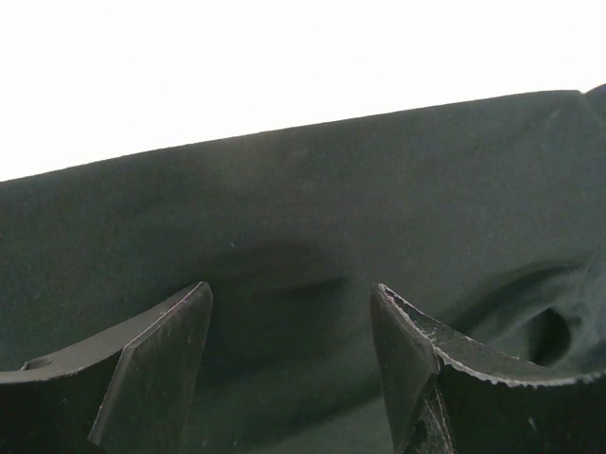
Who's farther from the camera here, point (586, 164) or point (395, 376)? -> Point (586, 164).
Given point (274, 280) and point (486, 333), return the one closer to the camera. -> It looks like point (274, 280) is nearer.
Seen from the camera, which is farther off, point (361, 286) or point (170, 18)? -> The farther one is point (361, 286).
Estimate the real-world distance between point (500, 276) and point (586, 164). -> Around 8 cm.
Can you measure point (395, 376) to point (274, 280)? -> ~7 cm
